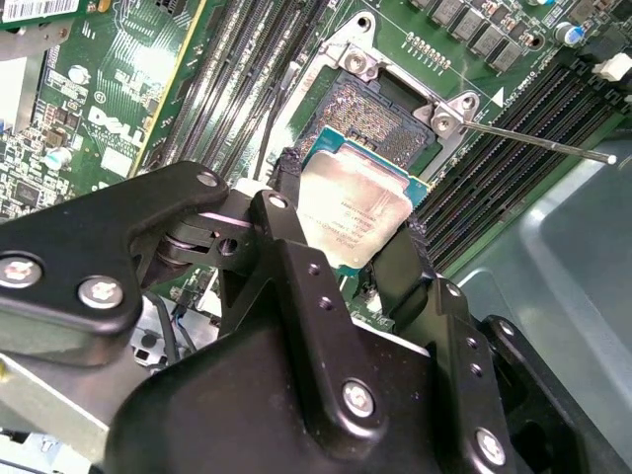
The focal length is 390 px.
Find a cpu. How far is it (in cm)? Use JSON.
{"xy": [348, 225], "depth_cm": 14.9}
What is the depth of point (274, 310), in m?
0.08
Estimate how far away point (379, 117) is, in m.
0.17
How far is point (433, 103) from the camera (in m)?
0.17
